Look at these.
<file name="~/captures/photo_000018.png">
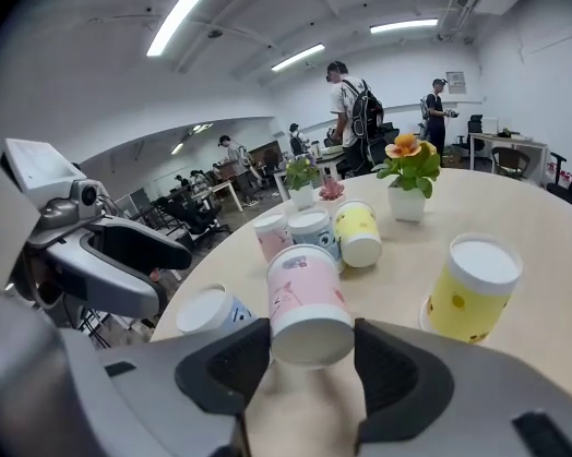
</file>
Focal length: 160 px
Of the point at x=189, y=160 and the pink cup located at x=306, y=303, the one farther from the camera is the point at x=189, y=160.
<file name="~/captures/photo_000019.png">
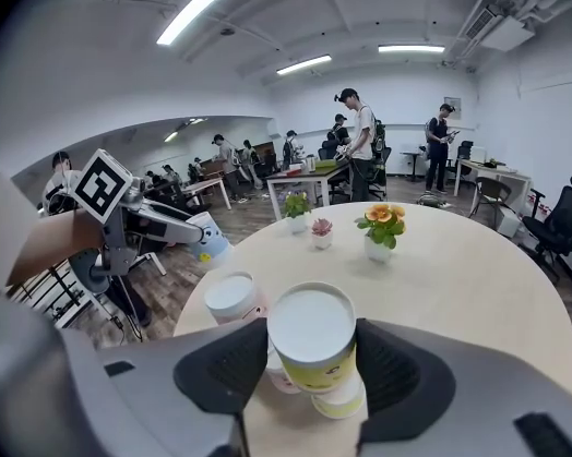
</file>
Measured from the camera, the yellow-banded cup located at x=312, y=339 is 3.1 inches away.
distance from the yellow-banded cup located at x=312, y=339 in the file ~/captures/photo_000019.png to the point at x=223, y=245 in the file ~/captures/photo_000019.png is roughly 9.0 inches
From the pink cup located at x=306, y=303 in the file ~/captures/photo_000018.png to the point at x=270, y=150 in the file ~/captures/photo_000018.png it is 214.3 inches.
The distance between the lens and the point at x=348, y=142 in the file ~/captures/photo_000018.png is 57.0 inches.
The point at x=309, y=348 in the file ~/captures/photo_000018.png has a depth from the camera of 3.3 inches.
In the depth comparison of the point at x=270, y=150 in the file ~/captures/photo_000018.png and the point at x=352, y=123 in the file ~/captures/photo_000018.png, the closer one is the point at x=352, y=123 in the file ~/captures/photo_000018.png.
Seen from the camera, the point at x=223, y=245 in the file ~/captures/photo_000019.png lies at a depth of 10.7 inches.
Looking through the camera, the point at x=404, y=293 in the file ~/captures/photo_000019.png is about 10.2 inches away.
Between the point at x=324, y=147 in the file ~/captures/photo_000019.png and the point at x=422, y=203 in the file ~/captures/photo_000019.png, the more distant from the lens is the point at x=324, y=147 in the file ~/captures/photo_000019.png.
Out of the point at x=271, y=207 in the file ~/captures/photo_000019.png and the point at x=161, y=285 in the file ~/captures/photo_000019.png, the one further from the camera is the point at x=271, y=207 in the file ~/captures/photo_000019.png.
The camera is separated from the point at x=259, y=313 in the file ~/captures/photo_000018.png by 8.1 inches.
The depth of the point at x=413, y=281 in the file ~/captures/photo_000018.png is 6.0 inches.
